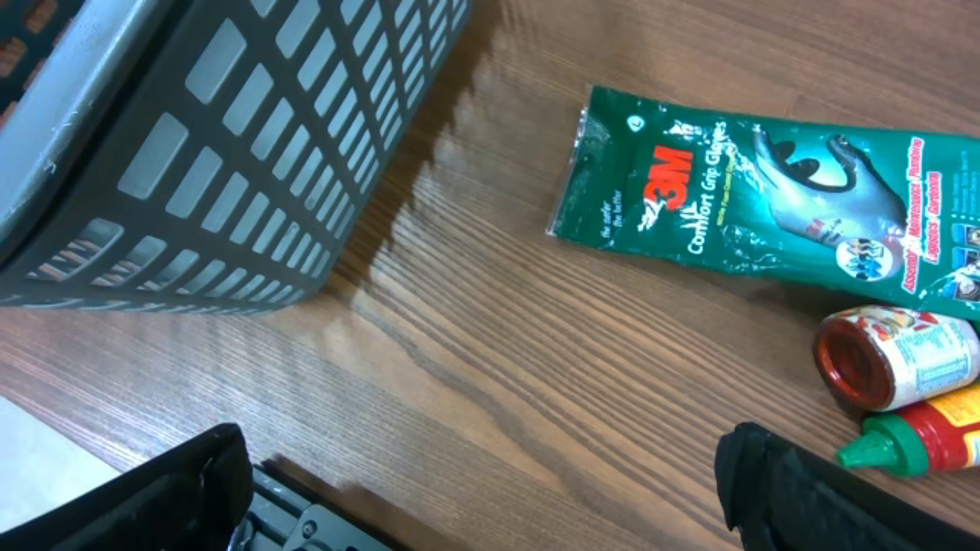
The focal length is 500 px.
The off-center distance of the grey slatted basket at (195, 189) from the gripper centerline is 0.106m left.
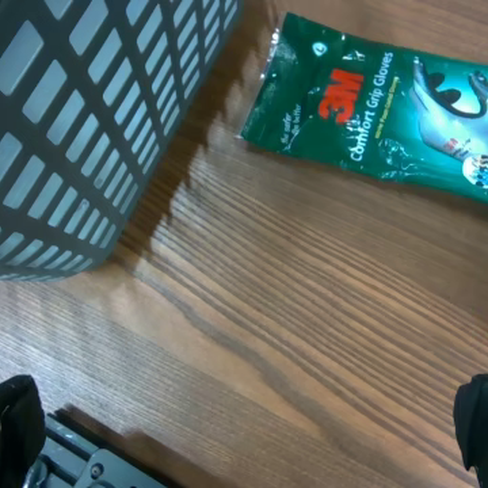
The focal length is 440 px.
The off-center distance of the green packet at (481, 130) from the gripper centerline is 0.191m right.
